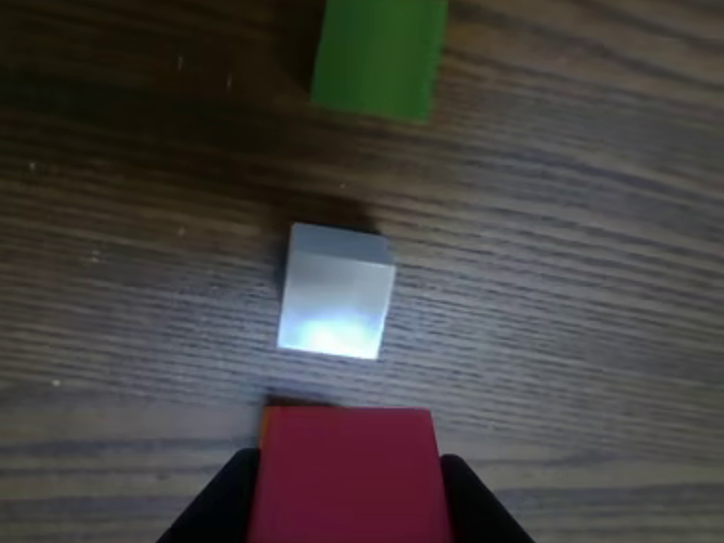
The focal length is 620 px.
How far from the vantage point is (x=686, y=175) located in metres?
0.18

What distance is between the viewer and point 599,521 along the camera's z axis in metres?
0.22

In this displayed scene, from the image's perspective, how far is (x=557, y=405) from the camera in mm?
200

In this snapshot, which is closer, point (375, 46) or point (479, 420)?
point (375, 46)

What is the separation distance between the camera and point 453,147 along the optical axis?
170 millimetres

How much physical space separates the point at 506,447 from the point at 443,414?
0.083 ft

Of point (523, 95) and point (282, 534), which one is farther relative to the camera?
point (523, 95)

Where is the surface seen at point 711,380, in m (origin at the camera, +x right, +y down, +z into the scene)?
(0.113, 0.035, 0.202)

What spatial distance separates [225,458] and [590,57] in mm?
160

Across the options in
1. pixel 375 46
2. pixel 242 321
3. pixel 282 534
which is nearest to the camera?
pixel 282 534

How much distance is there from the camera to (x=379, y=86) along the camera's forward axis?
0.446 feet

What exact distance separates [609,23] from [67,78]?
5.58 inches

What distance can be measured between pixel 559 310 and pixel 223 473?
0.13 metres

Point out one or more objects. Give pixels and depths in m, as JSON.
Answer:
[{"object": "red cube", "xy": [344, 473], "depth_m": 0.086}]

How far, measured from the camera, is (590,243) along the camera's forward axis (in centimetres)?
18.3

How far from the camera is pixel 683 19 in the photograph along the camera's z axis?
6.47 inches

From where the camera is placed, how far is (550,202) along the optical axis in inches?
6.98

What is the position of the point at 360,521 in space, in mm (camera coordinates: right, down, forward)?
(0, 32, 80)
